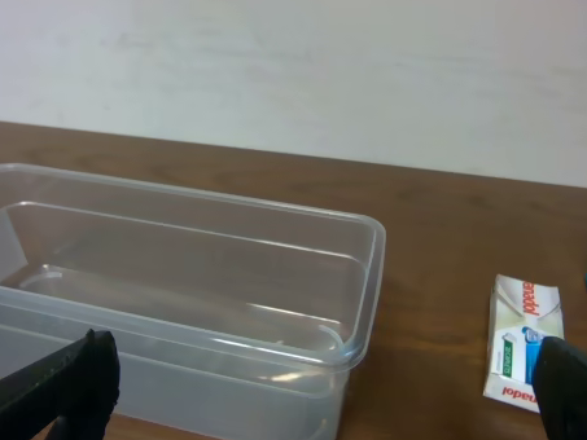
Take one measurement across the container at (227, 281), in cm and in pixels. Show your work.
True size ≈ 15.8 cm
Edges: (120, 413), (156, 184)
Size in pixels = √((156 − 120)² + (413 − 184)²) = 232 px
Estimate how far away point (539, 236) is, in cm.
47.2
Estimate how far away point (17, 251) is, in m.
0.353
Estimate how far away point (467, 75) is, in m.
0.540
